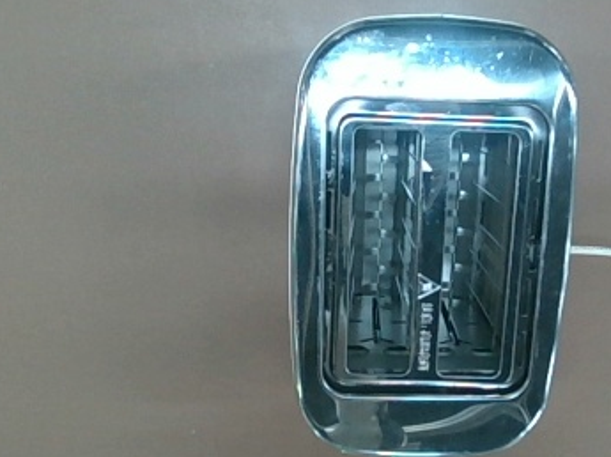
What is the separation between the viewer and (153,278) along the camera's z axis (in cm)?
57.8

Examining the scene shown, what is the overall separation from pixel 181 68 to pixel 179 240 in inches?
5.34

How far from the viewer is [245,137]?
1.804ft

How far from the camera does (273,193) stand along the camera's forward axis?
55.7cm

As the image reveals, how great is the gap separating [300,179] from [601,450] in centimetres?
40.1

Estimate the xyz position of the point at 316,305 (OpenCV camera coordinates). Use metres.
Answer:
(0.006, 0.043, 0.383)

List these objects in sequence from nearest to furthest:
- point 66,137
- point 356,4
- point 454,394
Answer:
1. point 454,394
2. point 356,4
3. point 66,137

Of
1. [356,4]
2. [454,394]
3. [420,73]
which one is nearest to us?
[420,73]

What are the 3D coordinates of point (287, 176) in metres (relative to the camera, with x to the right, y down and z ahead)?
(-0.013, -0.041, 0.553)

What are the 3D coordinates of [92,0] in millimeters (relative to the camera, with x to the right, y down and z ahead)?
(-159, -172, 540)

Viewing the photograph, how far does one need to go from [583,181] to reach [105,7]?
0.396m

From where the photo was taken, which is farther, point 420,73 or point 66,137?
point 66,137

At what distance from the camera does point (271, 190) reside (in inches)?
21.91

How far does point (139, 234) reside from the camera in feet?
1.874

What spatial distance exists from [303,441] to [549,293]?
30.2 cm

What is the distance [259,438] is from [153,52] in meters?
0.331

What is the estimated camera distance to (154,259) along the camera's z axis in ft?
1.884

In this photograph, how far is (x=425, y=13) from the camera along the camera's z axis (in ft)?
1.709

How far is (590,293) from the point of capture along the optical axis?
551mm

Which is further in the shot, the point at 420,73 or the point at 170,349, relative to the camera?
the point at 170,349

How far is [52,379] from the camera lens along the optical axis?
60.1 centimetres

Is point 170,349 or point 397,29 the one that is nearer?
point 397,29

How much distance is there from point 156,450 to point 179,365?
0.269 feet
